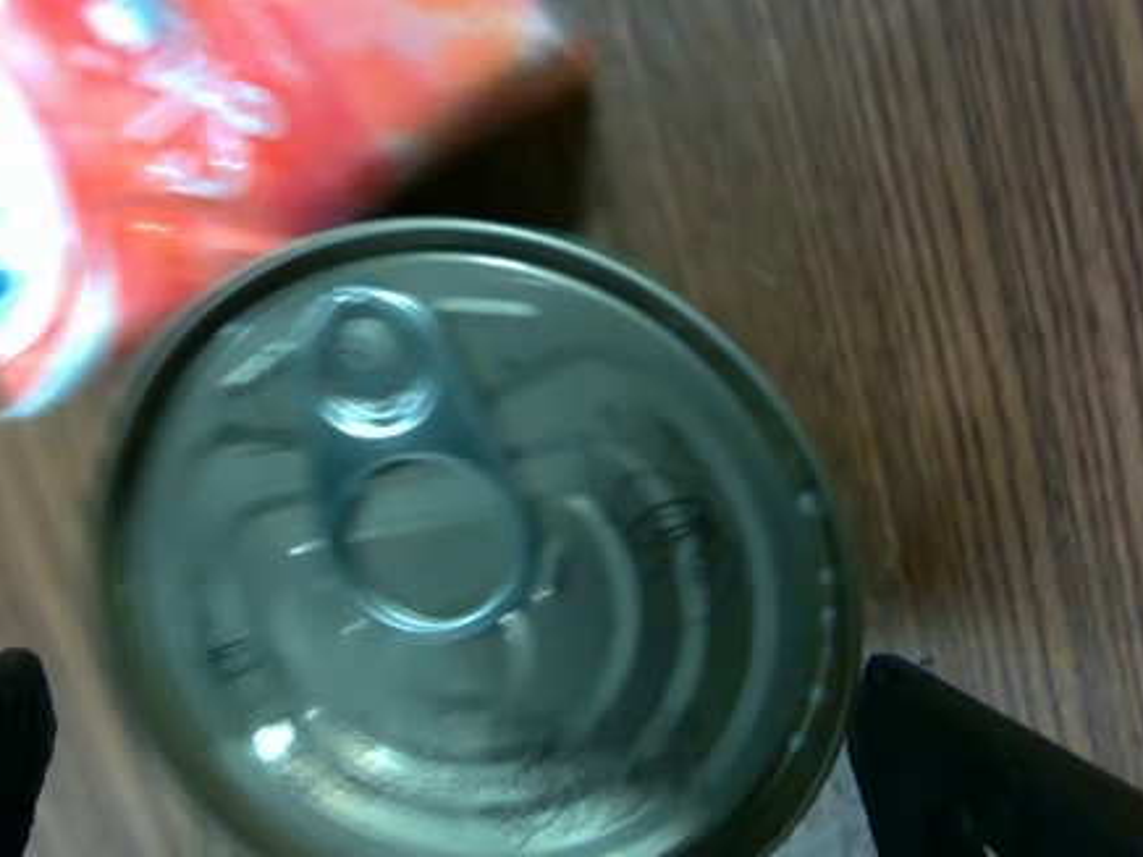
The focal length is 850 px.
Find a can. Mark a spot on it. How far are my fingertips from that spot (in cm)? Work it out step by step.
Where the fingertips would meet: at (449, 694), depth ≈ 9.5 cm
Can: at (486, 598), depth ≈ 8.3 cm
Forward = object depth − fingertip depth = 8.3 − 9.5 = -1.2 cm
Right of the fingertips ≈ 0.4 cm
Down from the fingertips ≈ -1.4 cm
Straight-line distance = √(forward² + right² + down²) = √((-1.2)² + 0.4² + (-1.4)²) = 1.9 cm
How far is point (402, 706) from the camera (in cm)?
8.7
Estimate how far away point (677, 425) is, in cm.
7.8
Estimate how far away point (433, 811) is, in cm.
8.9
